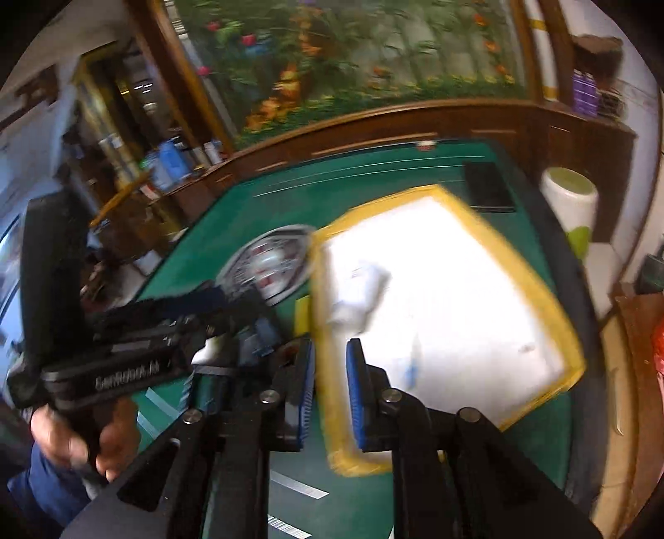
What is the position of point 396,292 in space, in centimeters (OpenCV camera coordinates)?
(7.0, 1.4, 26.3)

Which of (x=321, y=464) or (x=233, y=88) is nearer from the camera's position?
(x=321, y=464)

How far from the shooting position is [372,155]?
567 millimetres

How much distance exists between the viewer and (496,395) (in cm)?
15.4

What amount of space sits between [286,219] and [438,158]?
341 millimetres

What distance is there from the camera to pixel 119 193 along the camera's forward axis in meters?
0.894

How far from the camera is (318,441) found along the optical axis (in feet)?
0.626

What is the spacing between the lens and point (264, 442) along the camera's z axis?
0.061m

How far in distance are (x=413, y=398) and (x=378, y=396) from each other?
0.040ft

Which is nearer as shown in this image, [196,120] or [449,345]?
[449,345]

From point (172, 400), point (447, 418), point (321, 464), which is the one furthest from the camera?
point (172, 400)

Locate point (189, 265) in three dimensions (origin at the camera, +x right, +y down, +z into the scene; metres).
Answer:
(-0.317, -0.032, 0.512)

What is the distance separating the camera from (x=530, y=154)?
872mm

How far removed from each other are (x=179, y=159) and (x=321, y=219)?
1753mm

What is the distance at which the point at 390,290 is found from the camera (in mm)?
268

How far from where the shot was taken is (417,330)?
0.224 m

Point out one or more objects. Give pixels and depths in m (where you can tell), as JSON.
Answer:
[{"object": "thin white pen", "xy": [413, 361], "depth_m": 0.205}, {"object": "red-printed label", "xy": [361, 290], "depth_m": 0.251}, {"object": "white-green stool", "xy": [571, 195]}, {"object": "black phone", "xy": [488, 187], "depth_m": 0.334}]

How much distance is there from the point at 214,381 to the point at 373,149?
0.613 metres
